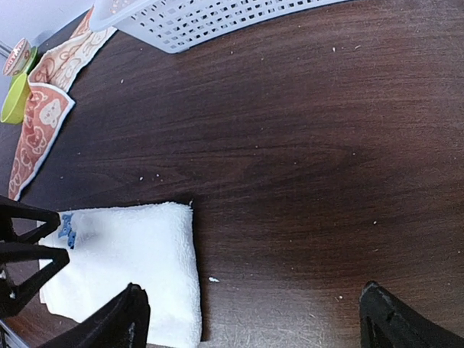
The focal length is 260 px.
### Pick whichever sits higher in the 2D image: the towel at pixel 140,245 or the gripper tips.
In the 2D image, the towel at pixel 140,245 appears higher than the gripper tips.

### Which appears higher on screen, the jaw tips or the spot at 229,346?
In the frame, the jaw tips appear higher than the spot at 229,346.

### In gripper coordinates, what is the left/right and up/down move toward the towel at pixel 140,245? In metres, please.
Aligning the claw with the towel at pixel 140,245 in the gripper's own frame takes 0.097 metres to the left and 0.062 metres down.

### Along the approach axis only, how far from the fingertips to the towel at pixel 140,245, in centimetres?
Something like 9.7 centimetres.

